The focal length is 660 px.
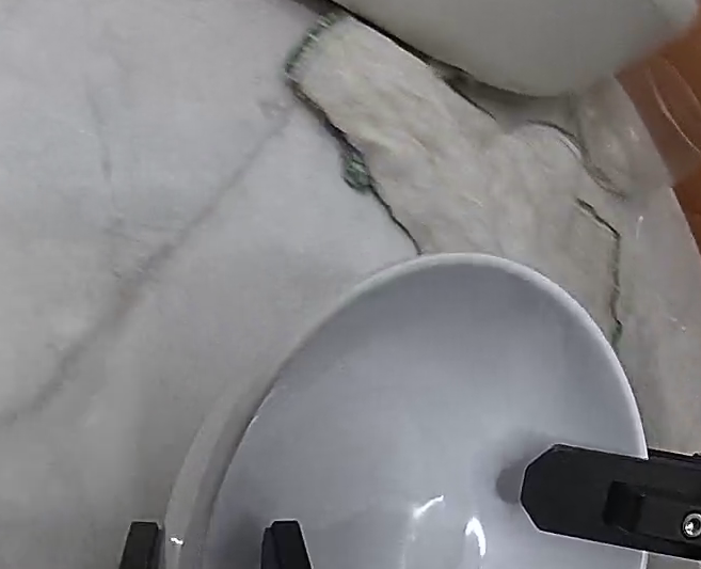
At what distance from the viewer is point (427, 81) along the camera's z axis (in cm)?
30.2

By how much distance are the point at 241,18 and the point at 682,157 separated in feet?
0.945

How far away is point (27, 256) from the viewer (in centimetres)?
21.6

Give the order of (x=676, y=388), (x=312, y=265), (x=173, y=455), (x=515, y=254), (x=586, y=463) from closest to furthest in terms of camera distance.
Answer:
(x=586, y=463)
(x=173, y=455)
(x=312, y=265)
(x=515, y=254)
(x=676, y=388)

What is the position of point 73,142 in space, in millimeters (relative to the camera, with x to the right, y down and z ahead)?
(-107, -59, 242)

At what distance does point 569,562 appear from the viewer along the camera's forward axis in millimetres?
160

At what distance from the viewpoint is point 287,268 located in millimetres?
274

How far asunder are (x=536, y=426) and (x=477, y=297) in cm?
3.8

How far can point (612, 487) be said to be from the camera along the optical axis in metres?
0.126

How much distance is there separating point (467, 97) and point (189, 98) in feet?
0.580

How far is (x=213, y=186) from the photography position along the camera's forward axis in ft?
0.884

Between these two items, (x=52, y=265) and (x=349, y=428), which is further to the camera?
(x=52, y=265)

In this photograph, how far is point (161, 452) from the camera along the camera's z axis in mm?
217

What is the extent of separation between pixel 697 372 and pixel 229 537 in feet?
1.427

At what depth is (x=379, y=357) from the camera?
5.37 inches

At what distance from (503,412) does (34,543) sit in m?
0.151

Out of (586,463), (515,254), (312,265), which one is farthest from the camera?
(515,254)

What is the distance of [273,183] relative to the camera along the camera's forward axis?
287mm

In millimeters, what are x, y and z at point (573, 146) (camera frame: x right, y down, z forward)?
(134, -83, 372)

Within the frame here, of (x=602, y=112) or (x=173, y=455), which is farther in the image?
(x=602, y=112)

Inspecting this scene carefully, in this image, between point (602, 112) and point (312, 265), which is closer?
point (312, 265)

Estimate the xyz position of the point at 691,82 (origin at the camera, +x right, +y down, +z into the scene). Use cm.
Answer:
(35.1, -21.0, 58.4)

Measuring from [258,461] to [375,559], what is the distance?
0.126ft
